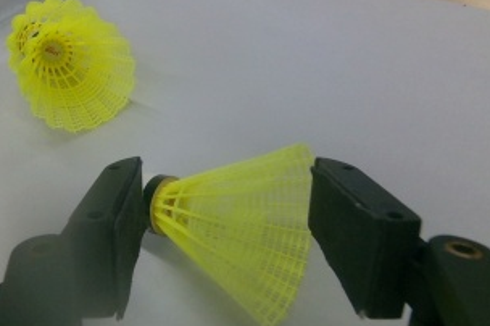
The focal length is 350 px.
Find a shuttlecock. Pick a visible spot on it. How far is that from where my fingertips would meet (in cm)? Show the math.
Where the fingertips would meet: pixel (223, 181), depth ≈ 11.2 cm
Shuttlecock: pixel (71, 62), depth ≈ 23.3 cm
Forward = object depth - fingertip depth = 23.3 - 11.2 = 12.1 cm
Right of the fingertips ≈ -9.2 cm
Down from the fingertips ≈ -7.2 cm
Total distance = √(forward² + right² + down²) = √(12.1² + (-9.2)² + (-7.2)²) = 16.8 cm
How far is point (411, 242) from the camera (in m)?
0.07
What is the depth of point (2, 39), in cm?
28.6
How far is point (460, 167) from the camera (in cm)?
17.8
